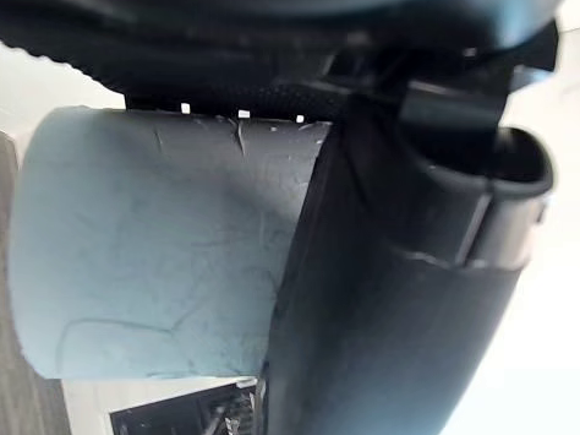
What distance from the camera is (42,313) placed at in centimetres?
9.4

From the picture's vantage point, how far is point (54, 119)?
10.1cm

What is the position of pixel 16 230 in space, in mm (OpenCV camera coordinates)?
(-71, 3, 95)

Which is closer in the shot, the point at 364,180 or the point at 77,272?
the point at 364,180

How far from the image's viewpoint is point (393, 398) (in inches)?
2.94

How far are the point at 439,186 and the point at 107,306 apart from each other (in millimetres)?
83

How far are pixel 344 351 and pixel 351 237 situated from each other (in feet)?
0.074

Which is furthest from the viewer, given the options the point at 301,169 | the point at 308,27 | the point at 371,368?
the point at 301,169

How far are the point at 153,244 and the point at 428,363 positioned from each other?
6.9 cm

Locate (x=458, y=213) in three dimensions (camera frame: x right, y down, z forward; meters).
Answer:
(0.025, -0.001, 0.056)

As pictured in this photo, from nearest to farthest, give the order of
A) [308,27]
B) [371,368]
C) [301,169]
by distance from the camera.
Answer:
[308,27]
[371,368]
[301,169]

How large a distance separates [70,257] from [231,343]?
4.6cm

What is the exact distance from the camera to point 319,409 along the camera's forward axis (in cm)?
7.7

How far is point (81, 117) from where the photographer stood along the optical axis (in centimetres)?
10.0

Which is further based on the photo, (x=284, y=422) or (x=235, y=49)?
(x=284, y=422)

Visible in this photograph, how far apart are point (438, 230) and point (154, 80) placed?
0.199 feet

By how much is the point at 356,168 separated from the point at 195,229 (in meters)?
0.049

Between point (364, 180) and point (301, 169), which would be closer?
point (364, 180)

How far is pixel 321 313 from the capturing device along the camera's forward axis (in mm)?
72

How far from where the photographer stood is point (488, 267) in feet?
0.202

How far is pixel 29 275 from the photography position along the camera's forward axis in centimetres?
9.4

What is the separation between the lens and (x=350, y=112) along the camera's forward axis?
0.064 metres

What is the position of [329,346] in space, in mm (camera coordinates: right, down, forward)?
(8, 24, 71)
